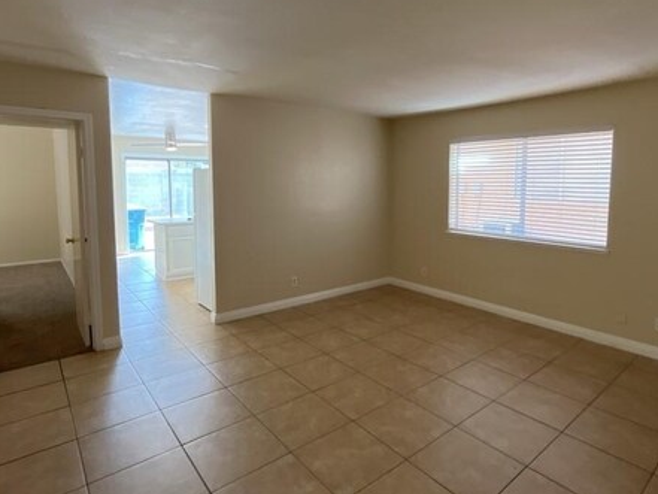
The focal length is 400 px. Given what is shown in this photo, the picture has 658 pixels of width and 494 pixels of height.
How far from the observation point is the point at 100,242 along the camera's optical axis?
377 centimetres

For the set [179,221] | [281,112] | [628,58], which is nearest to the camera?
[628,58]

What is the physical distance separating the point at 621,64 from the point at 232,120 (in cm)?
358

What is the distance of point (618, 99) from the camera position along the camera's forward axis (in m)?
3.38

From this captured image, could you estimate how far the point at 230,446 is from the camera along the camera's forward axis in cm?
252

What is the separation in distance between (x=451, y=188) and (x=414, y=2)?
3.35 m

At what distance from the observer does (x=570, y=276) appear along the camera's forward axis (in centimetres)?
394

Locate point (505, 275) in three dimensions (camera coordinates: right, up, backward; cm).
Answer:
(203, -31, -454)

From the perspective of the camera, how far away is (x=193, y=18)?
87.0 inches

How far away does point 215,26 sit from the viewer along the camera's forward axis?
2308 millimetres

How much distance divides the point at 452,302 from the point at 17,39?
191 inches

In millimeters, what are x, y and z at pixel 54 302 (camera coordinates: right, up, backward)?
(-3516, -678, -5500)

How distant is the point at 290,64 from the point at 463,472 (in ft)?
9.68

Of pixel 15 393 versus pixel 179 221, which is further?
pixel 179 221

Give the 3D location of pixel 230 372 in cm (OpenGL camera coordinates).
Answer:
(-79, -101, -344)

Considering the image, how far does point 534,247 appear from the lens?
4224 millimetres

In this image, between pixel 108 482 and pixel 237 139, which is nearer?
pixel 108 482

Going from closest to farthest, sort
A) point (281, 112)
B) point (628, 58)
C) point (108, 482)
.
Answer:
point (108, 482), point (628, 58), point (281, 112)

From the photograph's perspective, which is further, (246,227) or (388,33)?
(246,227)

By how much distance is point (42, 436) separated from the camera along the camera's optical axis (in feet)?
8.81

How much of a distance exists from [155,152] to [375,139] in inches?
240

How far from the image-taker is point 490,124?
14.6 feet

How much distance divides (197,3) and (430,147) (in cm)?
378
